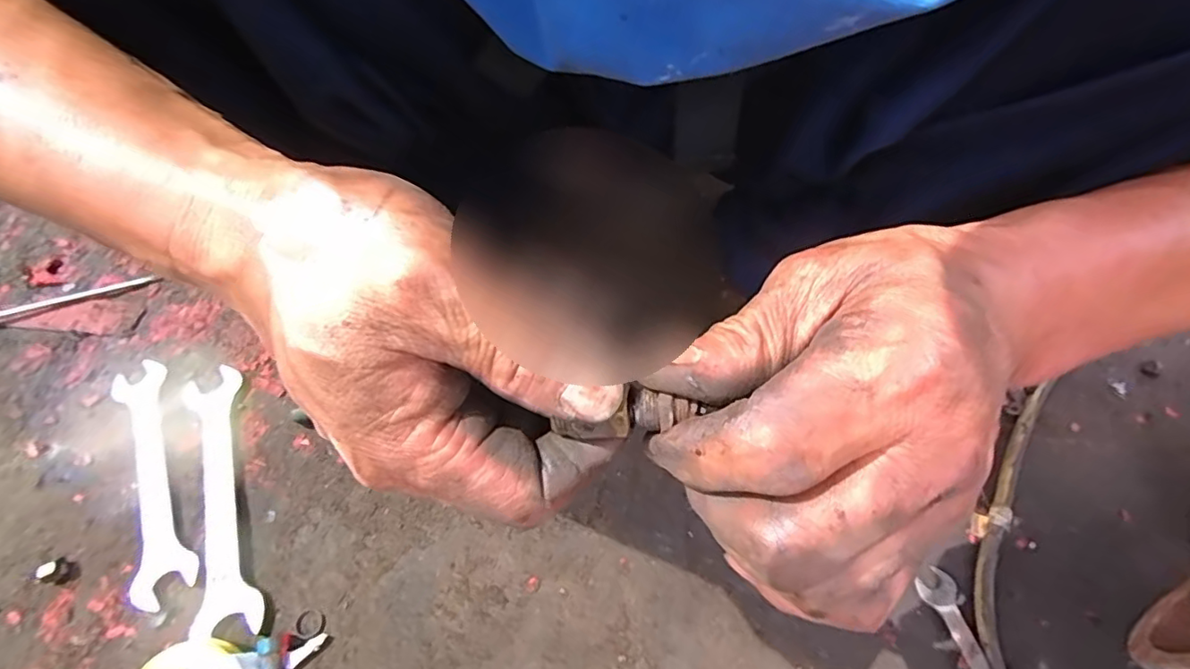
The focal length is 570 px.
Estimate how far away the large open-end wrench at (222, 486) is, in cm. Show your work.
Opposite edges: (220, 364), (225, 618)
Actual span across the view: about 19.4 cm
Span in pixels = sqrt((225 - 220)^2 + (618 - 364)^2) = 254 px
Distance from the camera = focal length * actual span / span in pixels = 570 * 19.4 / 254 = 43.5 cm
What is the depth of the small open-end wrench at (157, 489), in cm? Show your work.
Opposite edges: (139, 378), (158, 610)
Actual span across the view: about 17.9 cm
Span in pixels = sqrt((158 - 139)^2 + (610 - 378)^2) = 233 px
Distance from the camera = focal length * actual span / span in pixels = 570 * 17.9 / 233 = 43.8 cm
